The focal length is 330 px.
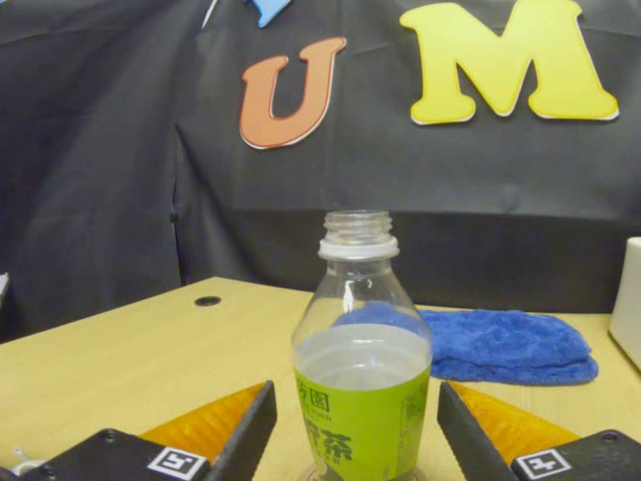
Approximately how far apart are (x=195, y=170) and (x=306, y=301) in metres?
0.642

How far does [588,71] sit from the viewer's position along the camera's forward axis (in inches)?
11.73

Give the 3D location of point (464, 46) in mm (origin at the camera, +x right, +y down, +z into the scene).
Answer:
(247, -410, 436)

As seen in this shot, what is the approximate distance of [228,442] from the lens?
84 mm

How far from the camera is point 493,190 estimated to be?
1.436ft

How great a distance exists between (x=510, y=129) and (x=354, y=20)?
0.495 meters

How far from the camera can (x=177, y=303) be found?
0.627 meters

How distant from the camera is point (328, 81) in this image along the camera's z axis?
634 millimetres

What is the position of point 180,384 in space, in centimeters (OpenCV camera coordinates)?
(-17.6, 19.2, 32.3)

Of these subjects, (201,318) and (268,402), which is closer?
(268,402)

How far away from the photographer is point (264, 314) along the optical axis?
54.2 cm

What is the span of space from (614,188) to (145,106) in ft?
4.091

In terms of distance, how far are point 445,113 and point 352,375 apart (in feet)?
1.703

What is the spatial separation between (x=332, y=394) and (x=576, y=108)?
53.4cm

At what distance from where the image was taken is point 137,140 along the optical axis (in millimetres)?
872

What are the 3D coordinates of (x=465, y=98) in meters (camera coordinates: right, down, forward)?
(0.238, -0.278, 0.452)

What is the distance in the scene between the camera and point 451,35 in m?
0.449

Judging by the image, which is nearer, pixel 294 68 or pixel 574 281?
pixel 574 281

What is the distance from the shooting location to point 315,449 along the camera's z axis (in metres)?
0.129

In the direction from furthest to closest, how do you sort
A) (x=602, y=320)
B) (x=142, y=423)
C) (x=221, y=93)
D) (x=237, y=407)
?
(x=221, y=93), (x=602, y=320), (x=142, y=423), (x=237, y=407)

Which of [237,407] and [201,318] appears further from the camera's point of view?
[201,318]

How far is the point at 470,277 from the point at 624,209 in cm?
29.0

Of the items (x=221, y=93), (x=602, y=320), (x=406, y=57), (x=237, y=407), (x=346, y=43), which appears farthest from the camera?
(x=221, y=93)
